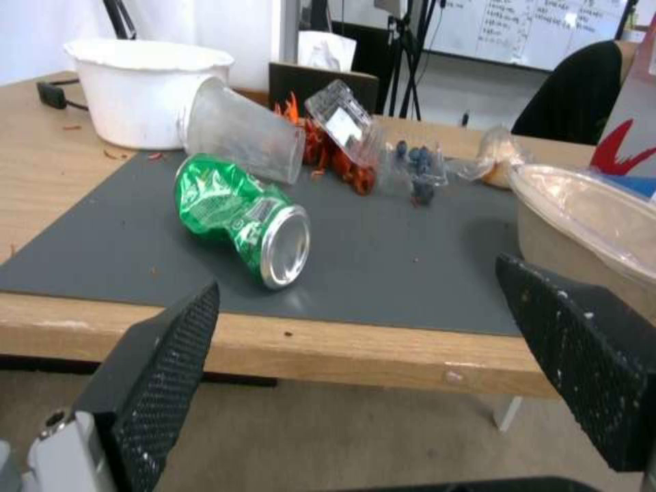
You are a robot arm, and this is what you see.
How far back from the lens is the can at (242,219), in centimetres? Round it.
Looks like 27 cm.
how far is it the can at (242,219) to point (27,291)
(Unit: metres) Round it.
approx 0.16 m
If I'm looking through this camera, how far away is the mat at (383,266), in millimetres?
Estimated at 325 mm.
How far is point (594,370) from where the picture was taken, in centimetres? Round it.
8 cm or so.
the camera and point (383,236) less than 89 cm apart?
Yes.
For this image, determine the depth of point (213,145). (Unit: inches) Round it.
Somewhere near 16 in.
